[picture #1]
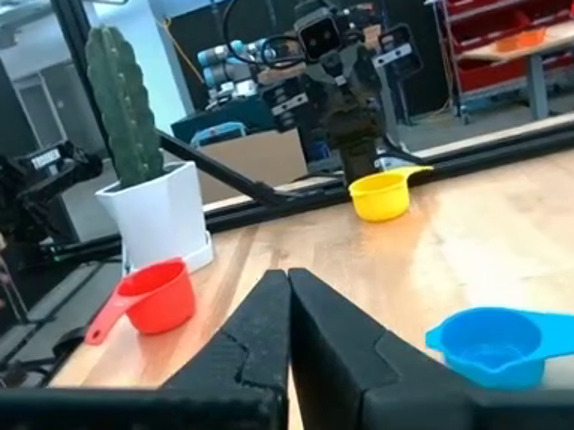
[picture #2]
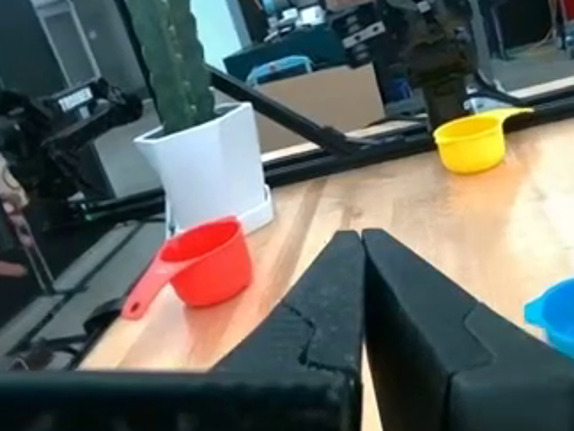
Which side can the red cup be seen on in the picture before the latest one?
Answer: left
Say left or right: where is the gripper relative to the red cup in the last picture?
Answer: right
